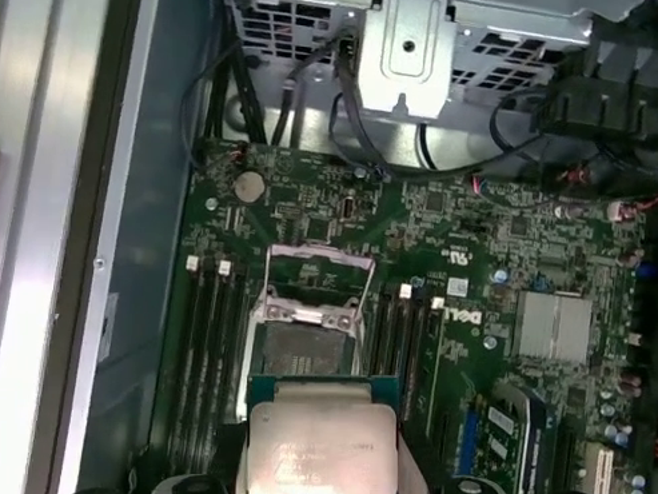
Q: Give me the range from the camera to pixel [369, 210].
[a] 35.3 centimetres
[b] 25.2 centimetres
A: [a] 35.3 centimetres
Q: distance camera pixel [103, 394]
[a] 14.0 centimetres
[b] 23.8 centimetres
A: [b] 23.8 centimetres
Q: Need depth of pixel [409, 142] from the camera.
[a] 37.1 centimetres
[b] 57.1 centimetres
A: [a] 37.1 centimetres
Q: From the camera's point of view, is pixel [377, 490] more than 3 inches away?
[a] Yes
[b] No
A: [a] Yes
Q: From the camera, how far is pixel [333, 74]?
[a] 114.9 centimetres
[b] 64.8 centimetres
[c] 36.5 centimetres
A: [c] 36.5 centimetres
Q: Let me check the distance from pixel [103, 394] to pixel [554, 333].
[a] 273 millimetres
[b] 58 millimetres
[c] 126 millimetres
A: [a] 273 millimetres
